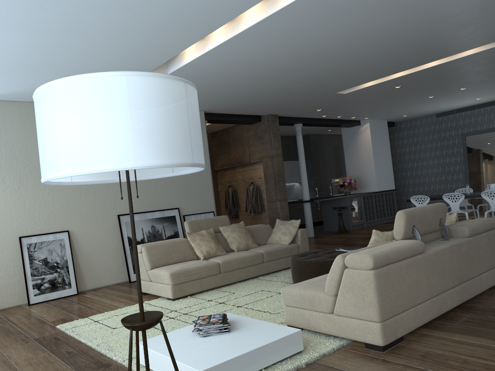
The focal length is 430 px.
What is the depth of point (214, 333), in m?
3.414
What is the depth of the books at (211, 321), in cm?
342.0
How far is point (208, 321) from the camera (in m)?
3.413
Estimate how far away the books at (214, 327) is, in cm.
342.0
